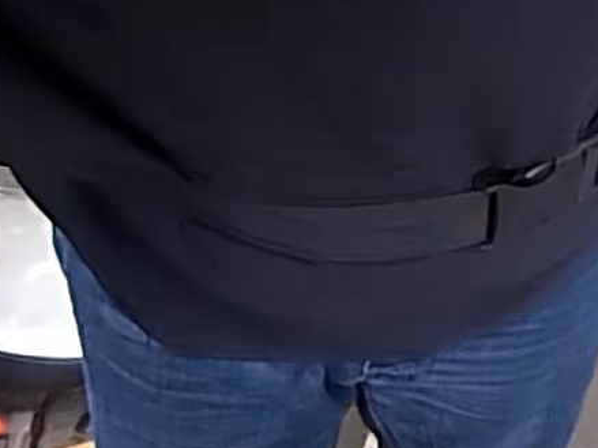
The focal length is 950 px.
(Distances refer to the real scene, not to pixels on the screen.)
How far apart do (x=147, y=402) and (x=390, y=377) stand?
0.154 meters

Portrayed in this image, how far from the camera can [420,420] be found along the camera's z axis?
729mm

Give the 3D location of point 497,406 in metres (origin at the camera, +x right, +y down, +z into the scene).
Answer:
(0.146, 0.134, 0.691)

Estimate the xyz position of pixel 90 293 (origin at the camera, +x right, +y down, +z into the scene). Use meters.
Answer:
(-0.122, 0.041, 0.562)

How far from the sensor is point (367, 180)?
12.85 inches

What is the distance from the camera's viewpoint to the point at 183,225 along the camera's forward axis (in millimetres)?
393

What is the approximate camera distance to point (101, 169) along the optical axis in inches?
13.45

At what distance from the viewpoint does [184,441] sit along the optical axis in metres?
0.624

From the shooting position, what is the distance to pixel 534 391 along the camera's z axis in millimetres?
692

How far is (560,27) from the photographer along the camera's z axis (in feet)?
0.843

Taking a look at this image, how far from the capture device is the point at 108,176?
0.349 meters

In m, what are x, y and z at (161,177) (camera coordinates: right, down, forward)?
(-0.049, -0.017, 0.343)

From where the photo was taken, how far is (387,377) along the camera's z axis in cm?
59.7

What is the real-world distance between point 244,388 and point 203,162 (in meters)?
0.279

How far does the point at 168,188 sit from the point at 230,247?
4.7 centimetres
